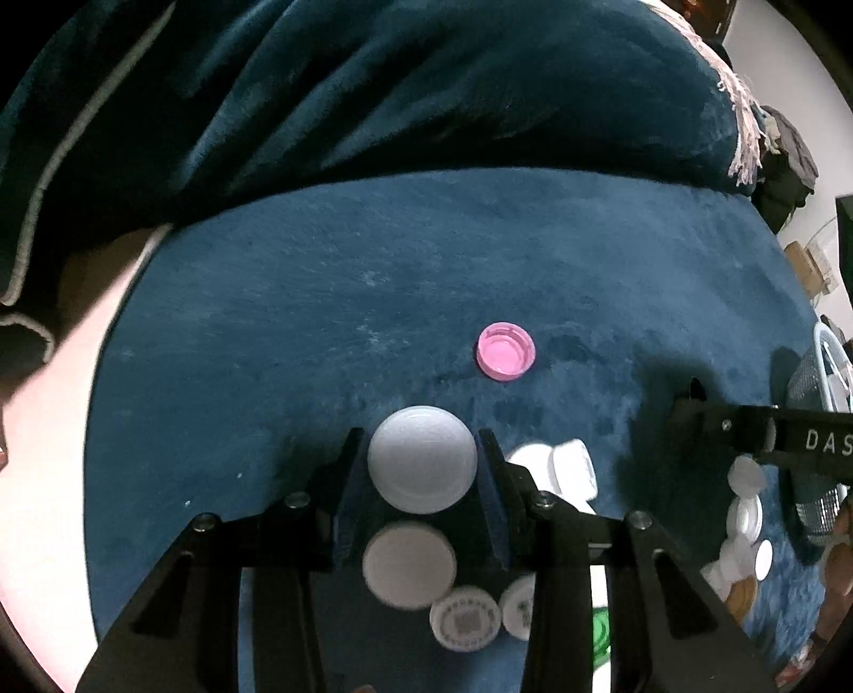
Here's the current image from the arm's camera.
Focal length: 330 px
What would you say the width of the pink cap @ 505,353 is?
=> That'd be about 3.2 centimetres.
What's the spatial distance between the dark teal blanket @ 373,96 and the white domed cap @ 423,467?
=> About 25.1 centimetres.
